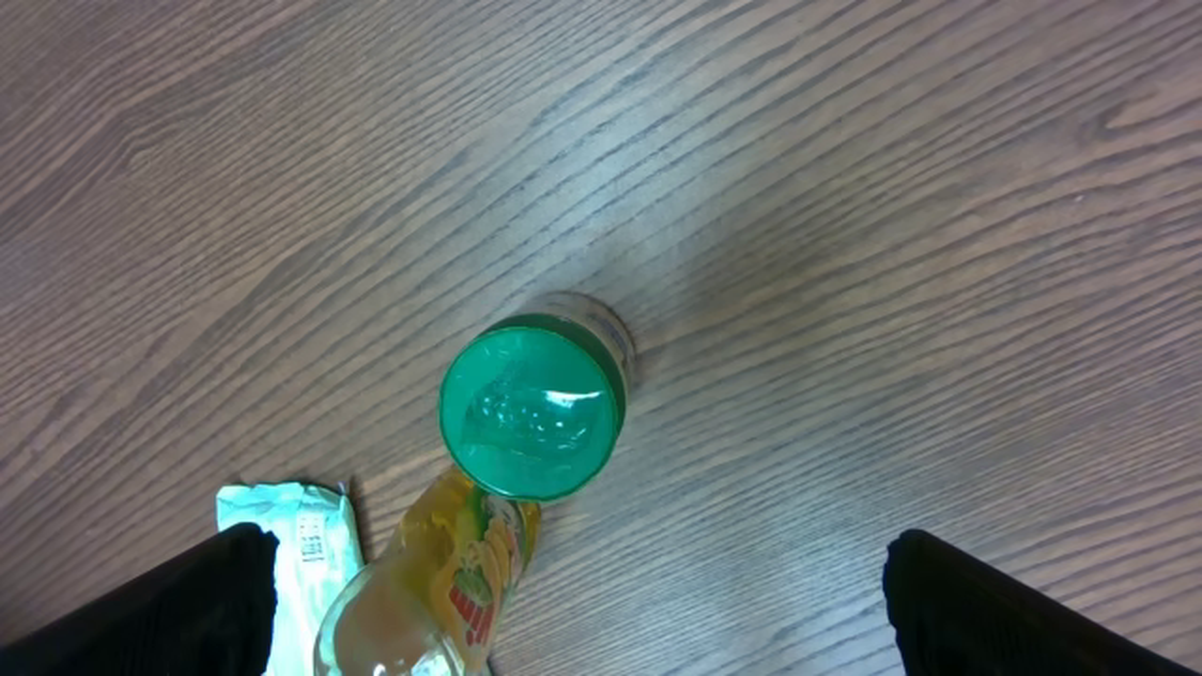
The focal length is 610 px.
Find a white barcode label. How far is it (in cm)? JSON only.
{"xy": [310, 524], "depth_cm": 30.7}
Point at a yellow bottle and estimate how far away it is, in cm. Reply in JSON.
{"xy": [410, 620], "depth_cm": 21.1}
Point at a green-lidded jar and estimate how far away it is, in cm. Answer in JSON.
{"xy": [536, 384], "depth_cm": 21.1}
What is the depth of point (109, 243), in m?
0.31
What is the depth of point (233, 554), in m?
0.08
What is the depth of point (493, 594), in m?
0.25
